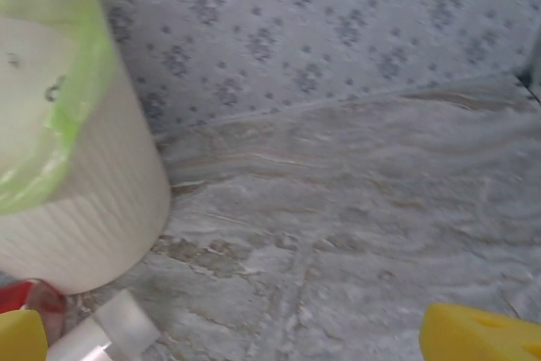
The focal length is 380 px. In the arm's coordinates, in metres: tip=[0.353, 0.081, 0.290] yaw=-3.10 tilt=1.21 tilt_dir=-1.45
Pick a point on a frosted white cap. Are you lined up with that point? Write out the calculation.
Frosted white cap: pixel (125, 323)
Spot straight below the gripper: below the picture
Gap right in the picture ≈ -0.145 m
Gap up in the picture ≈ 0.106 m
Picture right, in the arm's axes = (cos(yaw), sin(yaw)) = (cos(-3.10), sin(-3.10)) = (-0.999, -0.042)
Picture up, in the arm's axes = (-sin(yaw), cos(yaw)) = (0.042, -0.999)
Move = gap right · picture right + gap up · picture up = -0.145 · (-0.999, -0.042) + 0.106 · (0.042, -0.999) = (0.149, -0.100) m
New position = tip + move = (0.353, 0.081) + (0.149, -0.100) = (0.502, -0.019) m
Distance to move = √(0.149² + (-0.100)²) = 0.179 m
Lined up (within 0.02 m)? 0.179 ≥ 0.02, so no
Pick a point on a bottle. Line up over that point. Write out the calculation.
Bottle: pixel (108, 339)
Spot straight below the gripper: below the picture
Gap right in the picture ≈ -0.158 m
Gap up in the picture ≈ 0.093 m
Picture right, in the arm's axes = (cos(yaw), sin(yaw)) = (cos(-3.10), sin(-3.10)) = (-0.999, -0.042)
Picture up, in the arm's axes = (-sin(yaw), cos(yaw)) = (0.042, -0.999)
Move = gap right · picture right + gap up · picture up = -0.158 · (-0.999, -0.042) + 0.093 · (0.042, -0.999) = (0.162, -0.086) m
New position = tip + move = (0.353, 0.081) + (0.162, -0.086) = (0.515, -0.005) m
Distance to move = √(0.162² + (-0.086)²) = 0.183 m
Lined up before moving (within 0.02 m)? 0.183 ≥ 0.02, so no
